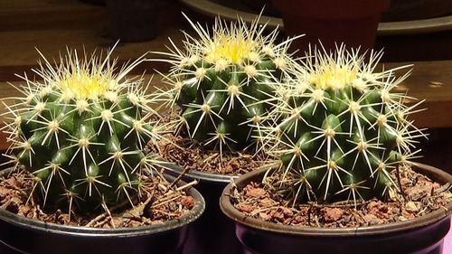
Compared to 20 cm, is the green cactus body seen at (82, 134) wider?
no
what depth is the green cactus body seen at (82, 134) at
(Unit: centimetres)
56.2 cm
